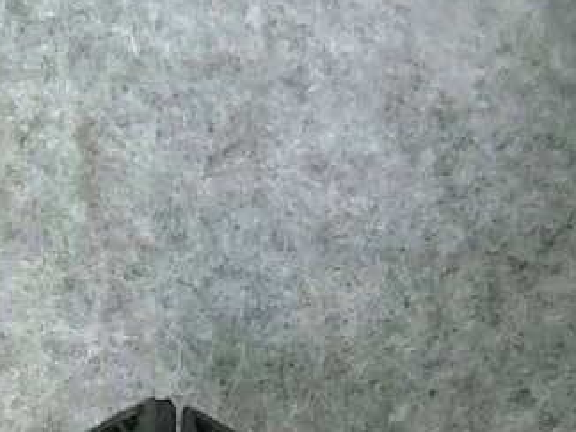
(1) how far away is the spot at pixel [472, 258] from the camera in this shot
Tell me briefly.
Solution: 0.141 m or so.
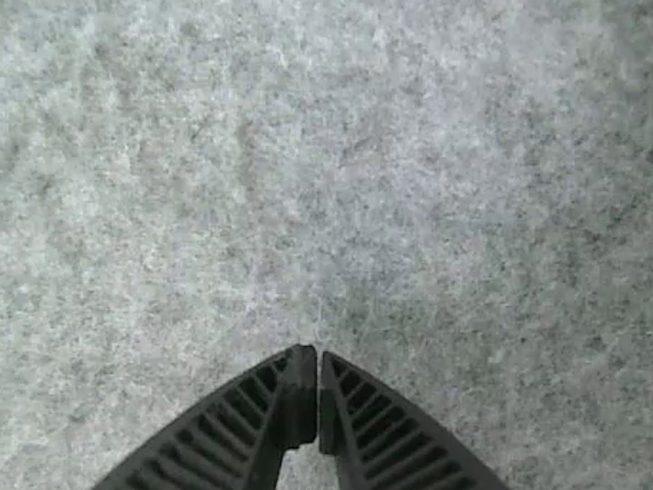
(2) how far away is the spot at pixel [533, 52] from the camera in this shot
Tell me briefly.
Solution: 0.141 m or so.
